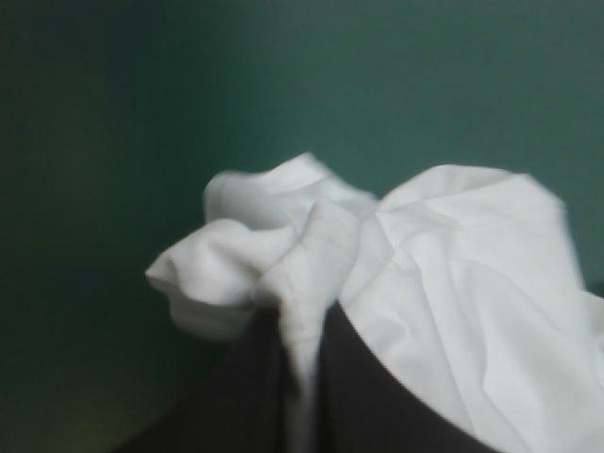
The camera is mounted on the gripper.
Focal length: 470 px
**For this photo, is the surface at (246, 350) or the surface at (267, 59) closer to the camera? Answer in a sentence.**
Measured from the camera, the closer of the surface at (246, 350) and the surface at (267, 59) is the surface at (246, 350).

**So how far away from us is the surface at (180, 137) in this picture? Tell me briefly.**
The surface at (180, 137) sits 31.0 centimeters from the camera.

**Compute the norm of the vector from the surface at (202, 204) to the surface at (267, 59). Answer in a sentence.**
In the real scene, the surface at (202, 204) and the surface at (267, 59) are separated by 11.2 centimeters, point to point.

